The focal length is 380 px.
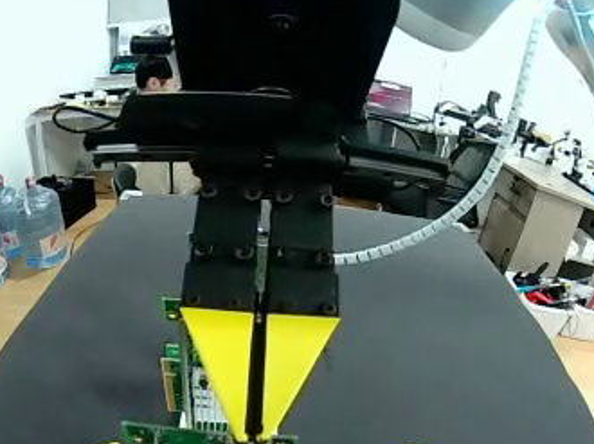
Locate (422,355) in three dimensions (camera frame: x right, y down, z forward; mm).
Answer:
(142, 141, 385)

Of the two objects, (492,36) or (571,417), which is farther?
(492,36)

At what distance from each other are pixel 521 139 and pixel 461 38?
6.962 feet

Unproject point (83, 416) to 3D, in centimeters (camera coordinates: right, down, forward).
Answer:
(-18.1, 15.7, 25.1)

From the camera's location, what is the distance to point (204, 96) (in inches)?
5.04

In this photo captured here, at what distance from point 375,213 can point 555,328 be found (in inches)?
63.57

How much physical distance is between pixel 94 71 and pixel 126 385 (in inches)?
133.39

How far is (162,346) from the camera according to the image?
1.141 ft

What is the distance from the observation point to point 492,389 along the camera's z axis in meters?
0.346

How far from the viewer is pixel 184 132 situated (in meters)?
0.131

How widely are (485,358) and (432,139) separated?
2.488 meters

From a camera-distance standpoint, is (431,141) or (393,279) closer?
(393,279)

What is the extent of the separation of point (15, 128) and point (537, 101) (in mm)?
3991

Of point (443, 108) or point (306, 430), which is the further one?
point (443, 108)

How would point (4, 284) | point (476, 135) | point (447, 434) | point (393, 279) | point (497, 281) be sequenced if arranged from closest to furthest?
point (447, 434)
point (393, 279)
point (497, 281)
point (4, 284)
point (476, 135)

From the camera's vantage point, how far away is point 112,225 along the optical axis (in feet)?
1.900

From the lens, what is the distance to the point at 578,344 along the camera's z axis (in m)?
1.680

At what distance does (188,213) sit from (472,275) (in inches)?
19.37

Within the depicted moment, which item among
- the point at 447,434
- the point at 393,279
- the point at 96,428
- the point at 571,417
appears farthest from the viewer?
the point at 393,279

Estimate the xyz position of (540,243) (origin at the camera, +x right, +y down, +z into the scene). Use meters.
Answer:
(1.325, 0.036, 1.761)

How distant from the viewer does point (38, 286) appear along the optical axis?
1536 millimetres

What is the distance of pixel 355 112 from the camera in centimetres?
14.2

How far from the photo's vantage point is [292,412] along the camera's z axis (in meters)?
0.294
